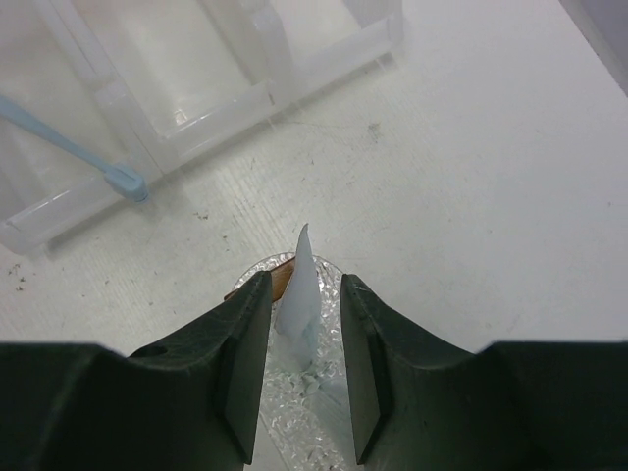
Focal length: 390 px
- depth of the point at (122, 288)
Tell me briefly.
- Maybe 311 mm.
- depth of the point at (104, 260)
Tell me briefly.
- Maybe 313 mm.
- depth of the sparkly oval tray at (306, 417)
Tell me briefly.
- Maybe 309 mm.
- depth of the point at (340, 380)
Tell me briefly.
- Maybe 317 mm.
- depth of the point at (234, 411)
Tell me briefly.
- Maybe 79 mm.
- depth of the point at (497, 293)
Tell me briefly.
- Maybe 348 mm.
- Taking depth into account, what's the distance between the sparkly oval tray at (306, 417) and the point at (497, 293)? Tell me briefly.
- About 199 mm.
